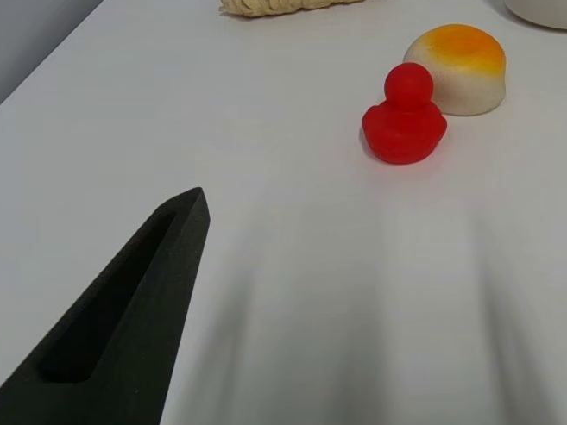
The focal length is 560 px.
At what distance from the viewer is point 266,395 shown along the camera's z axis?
8.00 inches

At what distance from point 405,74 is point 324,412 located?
0.179m

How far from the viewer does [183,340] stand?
0.751 feet

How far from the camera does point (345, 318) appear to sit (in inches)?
8.83

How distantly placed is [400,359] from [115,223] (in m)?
0.162

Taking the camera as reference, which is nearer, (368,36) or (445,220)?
(445,220)

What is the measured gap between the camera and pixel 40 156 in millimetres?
351

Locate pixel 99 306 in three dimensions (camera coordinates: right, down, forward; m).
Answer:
(-0.028, 0.015, 0.093)

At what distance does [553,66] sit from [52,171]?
32.1cm

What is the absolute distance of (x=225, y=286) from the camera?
0.248 metres

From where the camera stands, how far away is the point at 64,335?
0.284 feet

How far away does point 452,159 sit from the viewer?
29.5 centimetres

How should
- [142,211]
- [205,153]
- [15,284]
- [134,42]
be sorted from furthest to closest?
[134,42], [205,153], [142,211], [15,284]

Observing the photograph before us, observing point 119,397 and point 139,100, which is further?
point 139,100

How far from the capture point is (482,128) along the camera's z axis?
313mm

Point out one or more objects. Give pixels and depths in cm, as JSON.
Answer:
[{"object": "duck", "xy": [405, 117], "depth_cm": 28.7}]

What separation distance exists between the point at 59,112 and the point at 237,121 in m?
0.120

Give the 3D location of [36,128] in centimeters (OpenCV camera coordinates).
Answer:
(-15.0, -5.2, 37.9)
